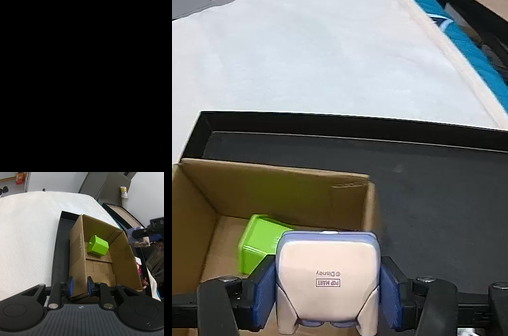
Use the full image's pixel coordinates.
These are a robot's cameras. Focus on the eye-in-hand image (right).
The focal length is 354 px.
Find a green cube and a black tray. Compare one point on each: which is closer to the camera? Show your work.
Green cube: at (256, 247), depth ≈ 26.8 cm
Black tray: at (484, 197), depth ≈ 33.1 cm
Comparison: 26.8 < 33.1
Closer: green cube
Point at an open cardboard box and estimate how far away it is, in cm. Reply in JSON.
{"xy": [186, 207], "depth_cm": 28.1}
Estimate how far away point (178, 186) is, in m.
0.27
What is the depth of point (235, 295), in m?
0.10
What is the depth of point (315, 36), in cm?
47.5
